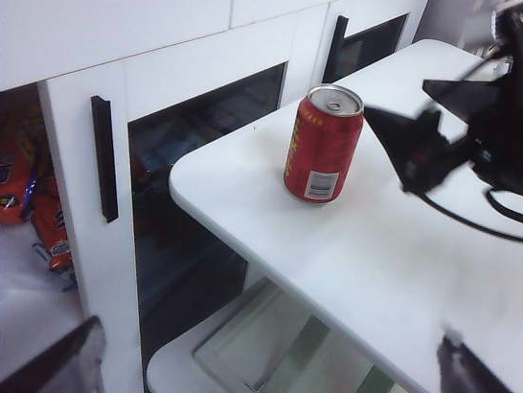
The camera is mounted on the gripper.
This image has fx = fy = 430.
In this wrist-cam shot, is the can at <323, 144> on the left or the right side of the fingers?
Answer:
Confirmed: right.
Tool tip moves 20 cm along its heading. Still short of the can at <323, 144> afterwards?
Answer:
yep
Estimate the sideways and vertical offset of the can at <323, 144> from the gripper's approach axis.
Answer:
Move the gripper 1.6 cm right and 9.9 cm down.
